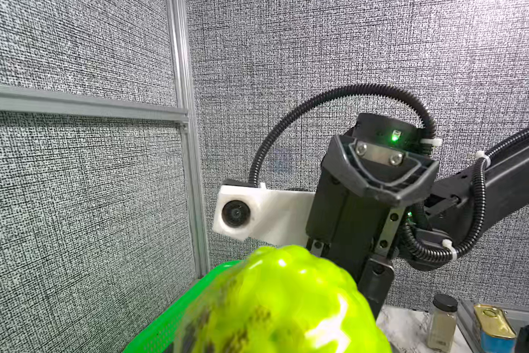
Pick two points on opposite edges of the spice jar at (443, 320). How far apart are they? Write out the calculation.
Actual size ≈ 11.1 cm
Opposite edges: (439, 350), (447, 294)
Size in the image = √((447 - 439)² + (350 - 294)²) = 57 px
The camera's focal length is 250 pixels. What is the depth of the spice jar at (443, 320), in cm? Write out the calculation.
Distance from the camera = focal length × actual size / size in the image = 250 × 11.1 / 57 = 48.7 cm
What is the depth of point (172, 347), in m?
0.073
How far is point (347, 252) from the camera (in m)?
0.165
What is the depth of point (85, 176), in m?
0.462
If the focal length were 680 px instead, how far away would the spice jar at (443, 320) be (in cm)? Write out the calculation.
Distance from the camera = focal length × actual size / size in the image = 680 × 11.1 / 57 = 132.4 cm
